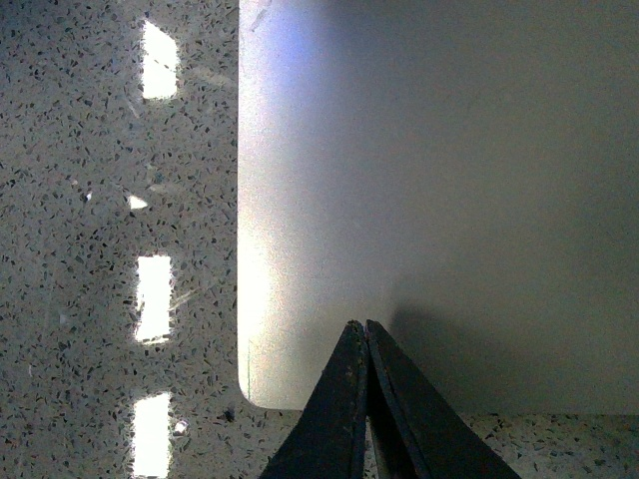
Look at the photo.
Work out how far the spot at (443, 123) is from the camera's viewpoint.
Approx. 122 millimeters.

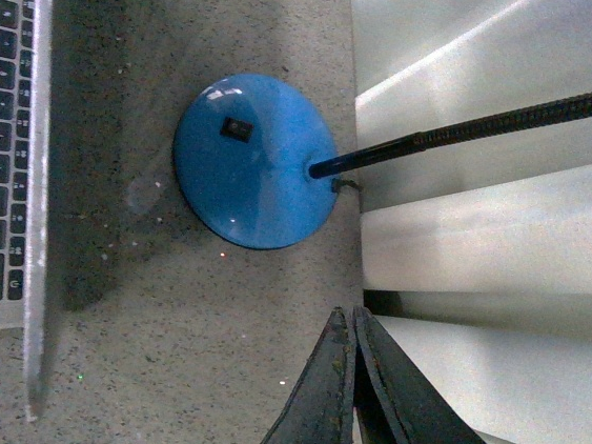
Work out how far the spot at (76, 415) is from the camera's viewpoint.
Approx. 253 millimeters.

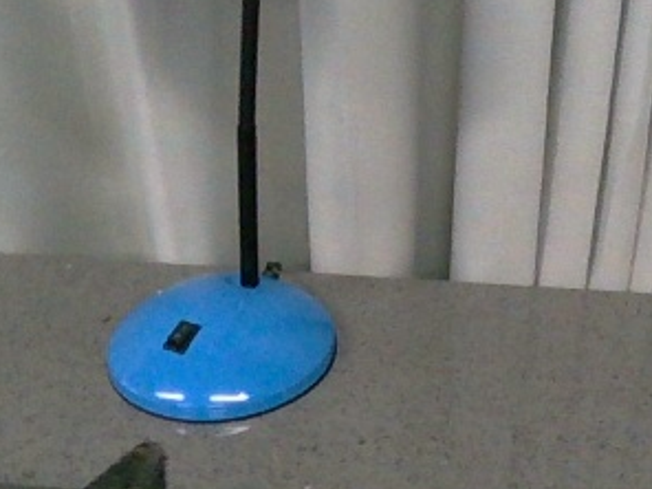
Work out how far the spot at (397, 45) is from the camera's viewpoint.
Approx. 549 millimeters.

